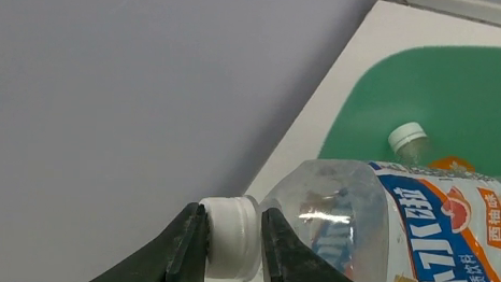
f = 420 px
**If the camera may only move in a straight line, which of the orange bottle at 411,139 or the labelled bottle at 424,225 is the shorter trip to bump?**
the labelled bottle

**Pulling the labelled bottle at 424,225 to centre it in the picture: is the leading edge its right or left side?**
left

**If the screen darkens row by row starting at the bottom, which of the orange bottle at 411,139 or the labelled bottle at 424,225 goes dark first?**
the labelled bottle

